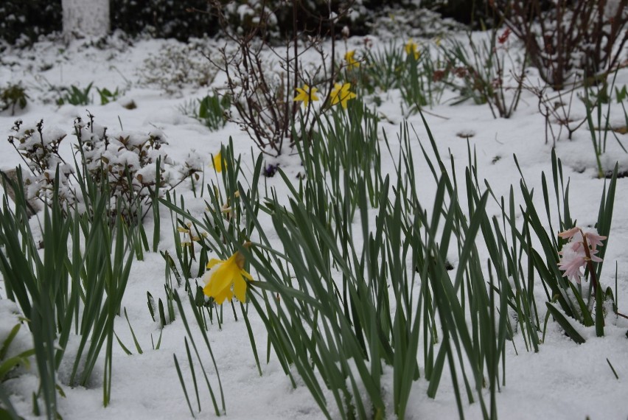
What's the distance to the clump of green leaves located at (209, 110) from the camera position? 99.9 in
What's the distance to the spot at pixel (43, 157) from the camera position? 58.8 in
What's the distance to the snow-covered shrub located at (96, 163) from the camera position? 61.1 in
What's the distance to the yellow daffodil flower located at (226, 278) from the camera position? 35.7 in
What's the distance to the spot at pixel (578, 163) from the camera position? 65.7 in
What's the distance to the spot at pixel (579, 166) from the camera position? 65.4 in
